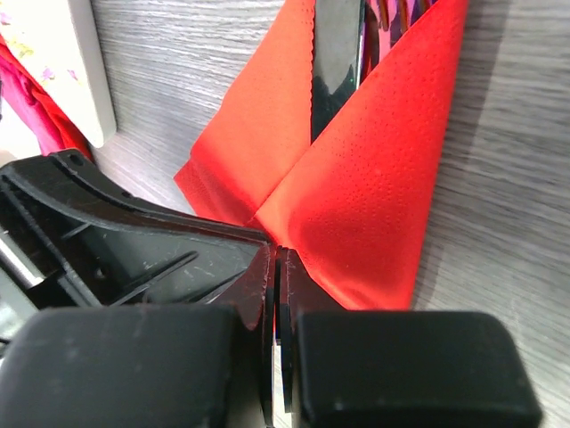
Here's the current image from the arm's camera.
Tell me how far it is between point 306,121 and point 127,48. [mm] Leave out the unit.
145

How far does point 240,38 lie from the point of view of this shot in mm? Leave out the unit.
134

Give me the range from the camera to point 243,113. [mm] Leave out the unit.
150

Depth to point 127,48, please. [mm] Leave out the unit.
206

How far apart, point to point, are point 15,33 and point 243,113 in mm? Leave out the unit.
346

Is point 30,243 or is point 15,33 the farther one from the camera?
point 15,33

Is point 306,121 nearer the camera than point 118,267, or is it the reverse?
point 306,121

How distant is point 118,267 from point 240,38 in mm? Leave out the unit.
119

